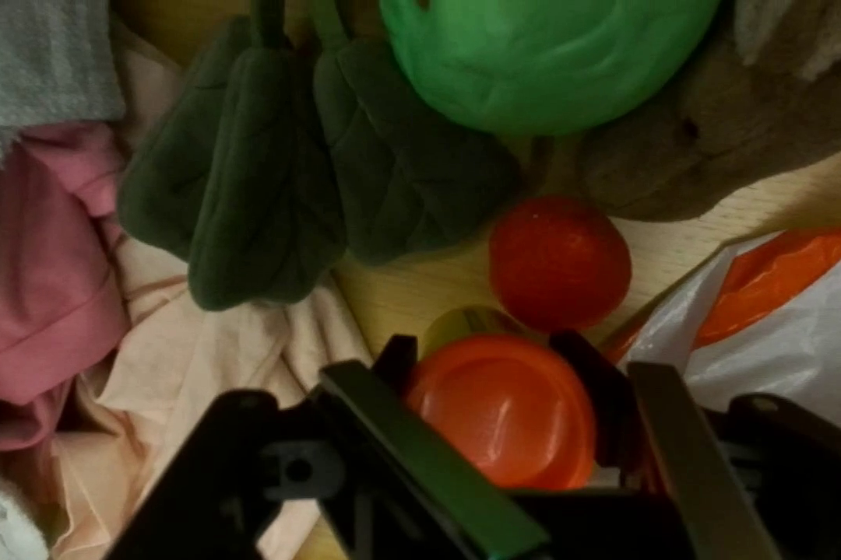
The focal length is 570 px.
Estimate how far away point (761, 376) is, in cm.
17.6
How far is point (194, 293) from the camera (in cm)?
16.3
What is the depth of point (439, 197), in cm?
18.5
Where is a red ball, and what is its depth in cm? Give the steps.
Position in the image: (558, 260)
Edges: (489, 270), (630, 256)
Size in the image = sqrt((630 - 489)**2 + (270 - 256)**2) = 142 px
Real size ~ 4.4 cm
Depth = focal length * real size / size in the image = 570 * 4.4 / 142 = 17.7 cm
